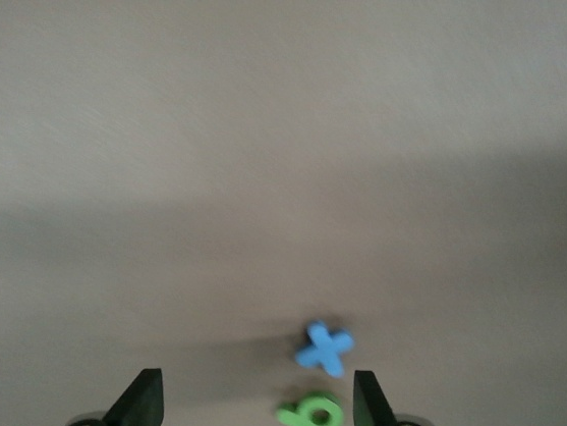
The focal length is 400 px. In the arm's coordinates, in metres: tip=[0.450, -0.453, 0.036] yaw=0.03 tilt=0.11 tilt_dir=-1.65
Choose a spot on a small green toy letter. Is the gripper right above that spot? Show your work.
Small green toy letter: pixel (318, 417)
Where the gripper would land: (263, 349)
Offset right in the picture ≈ 0.029 m
Offset up in the picture ≈ -0.040 m
Picture right, in the arm's axes = (cos(yaw), sin(yaw)) = (cos(0.03), sin(0.03)) = (1.000, 0.030)
Picture up, in the arm's axes = (-sin(yaw), cos(yaw)) = (-0.030, 1.000)
Move = offset right × picture right + offset up × picture up = 0.029 × (1.000, 0.030) + (-0.040) × (-0.030, 1.000) = (0.030, -0.039) m
Target = tip + move = (0.450, -0.453) + (0.030, -0.039) = (0.480, -0.492) m
Distance to move = √(0.030² + (-0.039)²) = 0.049 m
Lined up (within 0.02 m)? 0.049 ≥ 0.02, so no
